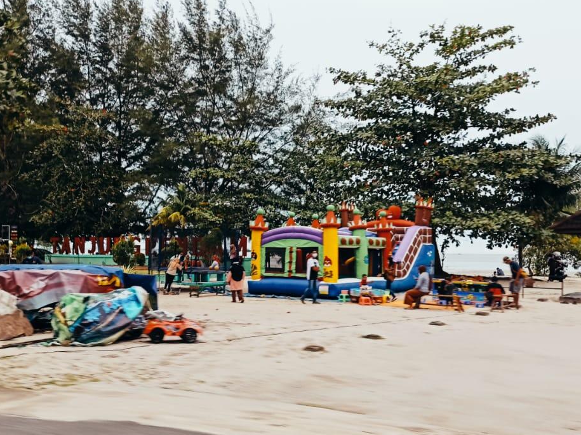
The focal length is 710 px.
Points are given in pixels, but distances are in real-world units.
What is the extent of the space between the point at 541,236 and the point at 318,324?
628cm

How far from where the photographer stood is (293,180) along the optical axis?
131 ft

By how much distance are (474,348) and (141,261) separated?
2996 centimetres

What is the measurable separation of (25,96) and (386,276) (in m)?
13.5

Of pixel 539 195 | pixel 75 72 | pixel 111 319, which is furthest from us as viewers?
pixel 75 72

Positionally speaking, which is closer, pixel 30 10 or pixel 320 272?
pixel 320 272

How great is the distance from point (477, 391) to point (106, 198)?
3525 cm

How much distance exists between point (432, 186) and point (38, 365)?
26.2 metres

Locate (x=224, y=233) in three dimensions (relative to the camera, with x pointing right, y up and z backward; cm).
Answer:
(-374, -90, -4017)

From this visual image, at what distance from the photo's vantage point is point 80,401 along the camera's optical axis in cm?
798

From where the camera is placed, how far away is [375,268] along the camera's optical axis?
29000mm

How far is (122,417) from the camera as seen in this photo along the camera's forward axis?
7.10 metres

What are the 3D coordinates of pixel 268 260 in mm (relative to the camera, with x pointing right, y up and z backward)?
(-885, -1694, -28176)

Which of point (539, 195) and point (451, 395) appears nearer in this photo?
point (451, 395)

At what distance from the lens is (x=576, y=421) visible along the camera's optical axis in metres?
7.28

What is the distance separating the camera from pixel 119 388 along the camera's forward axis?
8953mm

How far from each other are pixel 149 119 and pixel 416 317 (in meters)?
28.6

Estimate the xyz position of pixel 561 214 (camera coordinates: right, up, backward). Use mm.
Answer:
(7440, 81, -19632)

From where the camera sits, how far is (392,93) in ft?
117

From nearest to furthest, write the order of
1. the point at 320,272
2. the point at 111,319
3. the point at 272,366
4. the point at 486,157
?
the point at 272,366 → the point at 111,319 → the point at 320,272 → the point at 486,157

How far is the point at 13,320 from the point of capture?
13867 mm

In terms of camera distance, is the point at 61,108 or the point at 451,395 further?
the point at 61,108

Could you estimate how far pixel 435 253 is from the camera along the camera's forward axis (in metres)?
32.3
